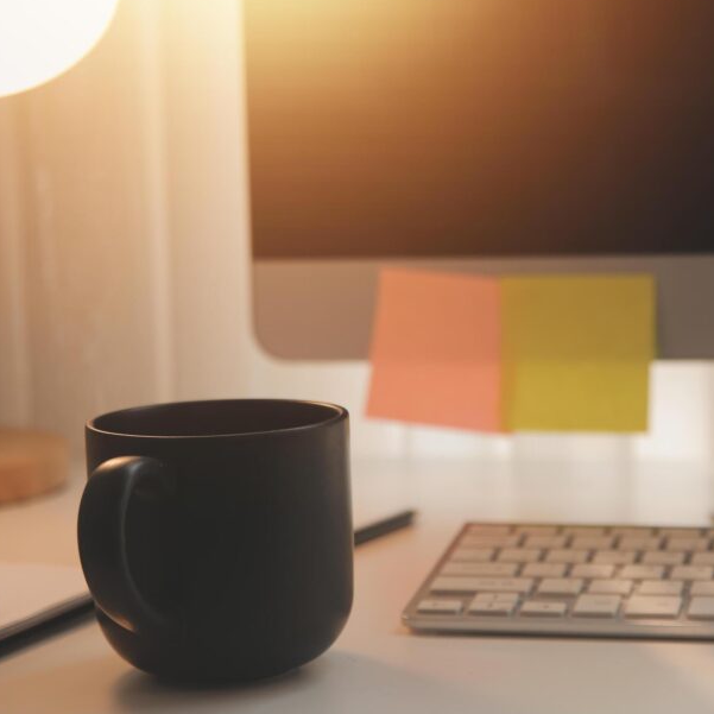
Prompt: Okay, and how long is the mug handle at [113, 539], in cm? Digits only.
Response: 5.5

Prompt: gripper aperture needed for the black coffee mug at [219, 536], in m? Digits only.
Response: 0.092

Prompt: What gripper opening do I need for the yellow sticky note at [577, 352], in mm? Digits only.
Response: 76

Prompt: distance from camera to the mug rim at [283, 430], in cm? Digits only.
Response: 67.2

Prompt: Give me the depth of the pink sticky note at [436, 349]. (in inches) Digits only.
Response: 37.5

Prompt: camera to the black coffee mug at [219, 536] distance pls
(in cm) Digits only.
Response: 66.7

